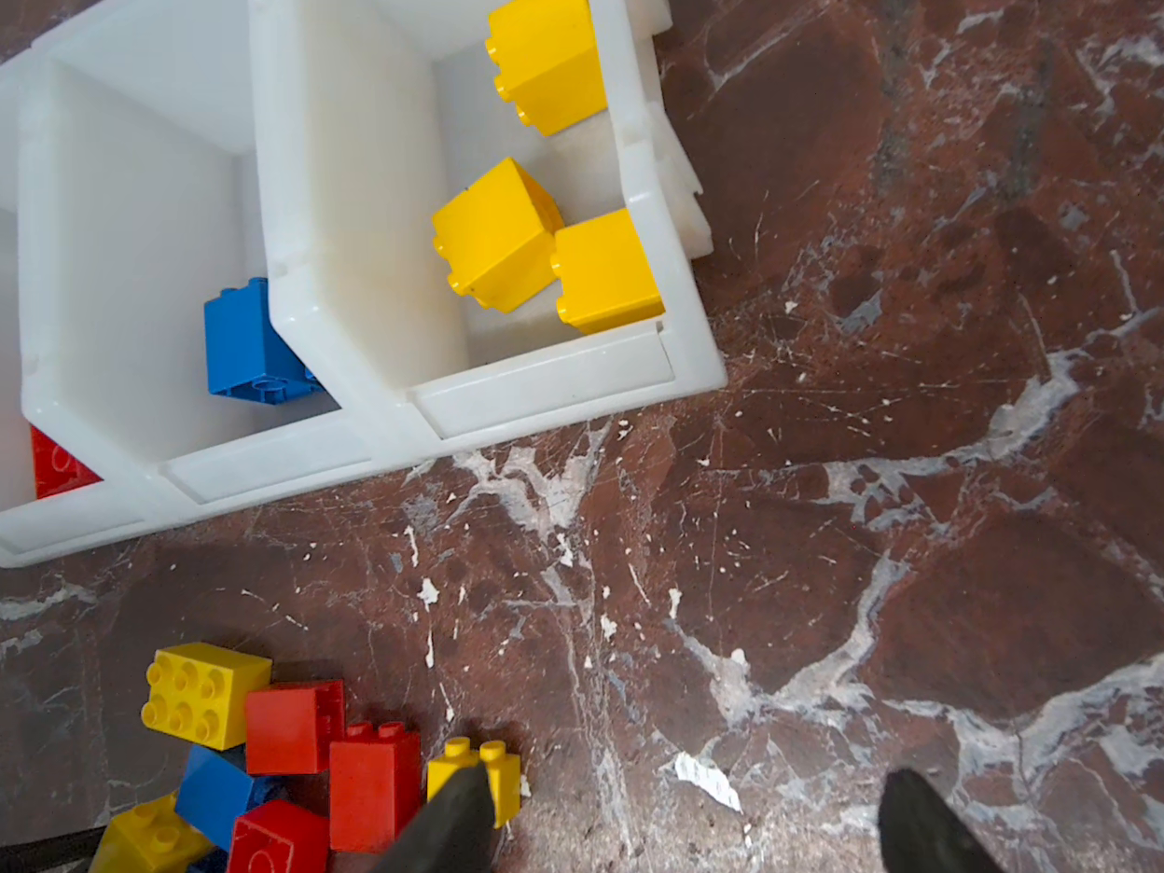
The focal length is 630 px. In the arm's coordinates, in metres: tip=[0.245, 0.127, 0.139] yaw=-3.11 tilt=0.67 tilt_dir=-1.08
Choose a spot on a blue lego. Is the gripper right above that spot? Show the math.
Blue lego: at (217, 792)
Spot straight below the gripper: (796, 637)
Error right in the image ~ -0.246 m
Error up in the image ~ -0.068 m
Image right, in the arm's axes = (cos(yaw), sin(yaw)) = (cos(-3.11), sin(-3.11)) = (-1.000, -0.032)
Image up, in the arm's axes = (-sin(yaw), cos(yaw)) = (0.032, -1.000)
Move = error right * image right + error up * image up = -0.246 * (-1.000, -0.032) + (-0.068) * (0.032, -1.000) = (0.244, 0.076) m
Goal = tip + move = (0.245, 0.127) + (0.244, 0.076) = (0.489, 0.203) m
Length of the move = sqrt(0.244**2 + 0.076**2) = 0.256 m
Lined up (within 0.02 m)? 0.256 >= 0.02, so no
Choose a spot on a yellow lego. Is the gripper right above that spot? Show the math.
Yellow lego: at (199, 679)
Spot straight below the gripper: (796, 637)
Error right in the image ~ -0.255 m
Error up in the image ~ -0.024 m
Image right, in the arm's axes = (cos(yaw), sin(yaw)) = (cos(-3.11), sin(-3.11)) = (-1.000, -0.032)
Image up, in the arm's axes = (-sin(yaw), cos(yaw)) = (0.032, -1.000)
Move = error right * image right + error up * image up = -0.255 * (-1.000, -0.032) + (-0.024) * (0.032, -1.000) = (0.254, 0.032) m
Goal = tip + move = (0.245, 0.127) + (0.254, 0.032) = (0.499, 0.159) m
Length of the move = sqrt(0.254**2 + 0.032**2) = 0.256 m
Lined up (within 0.02 m)? 0.256 >= 0.02, so no
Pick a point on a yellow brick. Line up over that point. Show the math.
Yellow brick: at (149, 846)
Spot straight below the gripper: (796, 637)
Error right in the image ~ -0.266 m
Error up in the image ~ -0.087 m
Image right, in the arm's axes = (cos(yaw), sin(yaw)) = (cos(-3.11), sin(-3.11)) = (-1.000, -0.032)
Image up, in the arm's axes = (-sin(yaw), cos(yaw)) = (0.032, -1.000)
Move = error right * image right + error up * image up = -0.266 * (-1.000, -0.032) + (-0.087) * (0.032, -1.000) = (0.263, 0.096) m
Goal = tip + move = (0.245, 0.127) + (0.263, 0.096) = (0.508, 0.223) m
Length of the move = sqrt(0.263**2 + 0.096**2) = 0.280 m
Lined up to begin with (within 0.02 m)? 0.280 >= 0.02, so no
